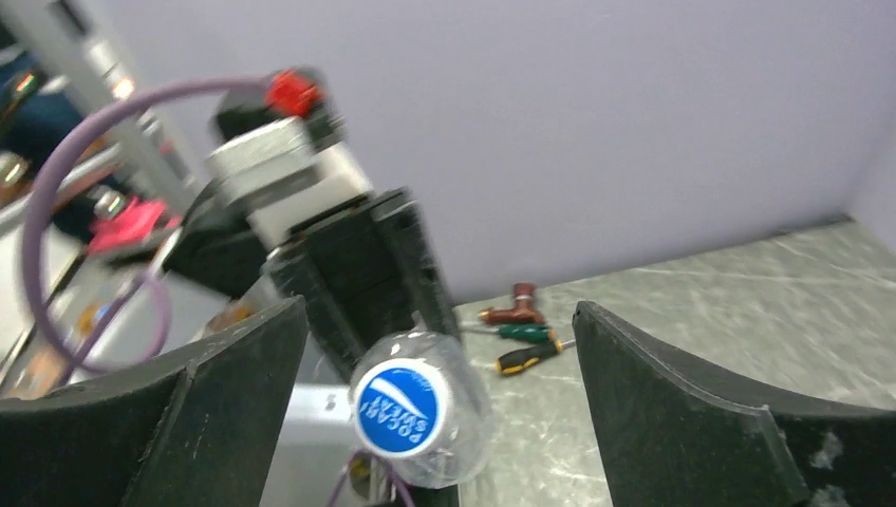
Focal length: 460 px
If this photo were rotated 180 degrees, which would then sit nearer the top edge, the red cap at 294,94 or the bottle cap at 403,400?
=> the bottle cap
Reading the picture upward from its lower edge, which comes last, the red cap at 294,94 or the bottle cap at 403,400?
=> the red cap
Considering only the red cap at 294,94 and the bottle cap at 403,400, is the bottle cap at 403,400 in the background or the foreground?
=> the foreground
